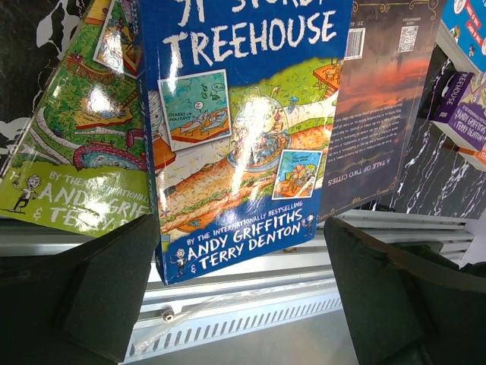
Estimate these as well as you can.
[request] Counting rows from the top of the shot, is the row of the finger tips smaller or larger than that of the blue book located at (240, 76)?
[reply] larger
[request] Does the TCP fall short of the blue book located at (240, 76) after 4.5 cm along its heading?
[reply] yes
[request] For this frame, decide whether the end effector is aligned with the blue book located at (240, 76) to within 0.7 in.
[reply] no
